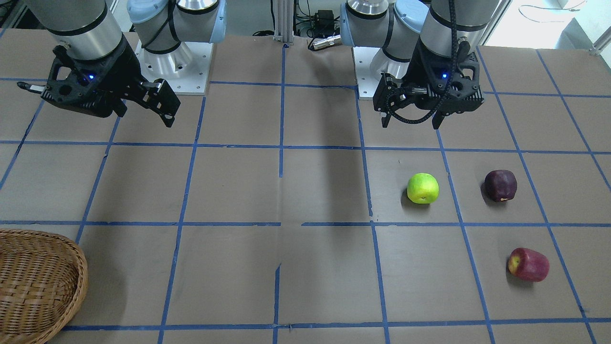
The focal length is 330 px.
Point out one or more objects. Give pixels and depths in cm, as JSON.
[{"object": "dark red apple", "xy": [500, 185], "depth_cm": 87.1}, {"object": "aluminium frame post", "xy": [283, 8], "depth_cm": 109.1}, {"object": "bright red apple", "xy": [528, 264], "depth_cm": 76.2}, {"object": "woven wicker basket", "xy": [44, 276], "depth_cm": 74.3}]
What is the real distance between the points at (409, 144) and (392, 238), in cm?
30.8
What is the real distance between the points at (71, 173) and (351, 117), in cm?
80.6
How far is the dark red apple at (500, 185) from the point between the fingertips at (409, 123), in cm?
43.7
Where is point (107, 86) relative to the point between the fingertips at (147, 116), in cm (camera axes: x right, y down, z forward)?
0.5, -2.0, -12.8
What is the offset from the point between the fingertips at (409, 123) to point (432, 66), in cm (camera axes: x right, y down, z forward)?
-1.5, -5.5, -14.9
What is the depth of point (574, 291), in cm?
80.0
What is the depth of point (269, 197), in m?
0.89
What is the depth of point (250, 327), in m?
0.73
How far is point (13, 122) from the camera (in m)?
0.96
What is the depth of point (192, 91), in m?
1.05
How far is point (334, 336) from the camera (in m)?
0.73
